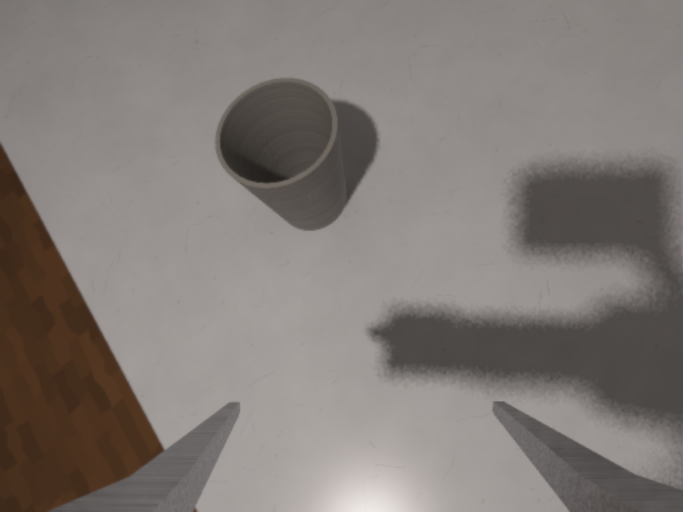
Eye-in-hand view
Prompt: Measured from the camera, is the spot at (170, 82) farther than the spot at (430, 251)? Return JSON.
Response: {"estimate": true}

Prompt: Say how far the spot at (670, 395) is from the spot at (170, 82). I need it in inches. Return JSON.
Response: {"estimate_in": 17.8}

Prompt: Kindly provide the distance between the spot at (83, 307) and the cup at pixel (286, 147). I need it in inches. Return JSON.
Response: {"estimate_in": 40.4}

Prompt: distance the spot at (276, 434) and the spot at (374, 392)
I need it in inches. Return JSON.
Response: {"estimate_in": 2.8}

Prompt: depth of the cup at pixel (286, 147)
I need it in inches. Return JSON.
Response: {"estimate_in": 13.7}

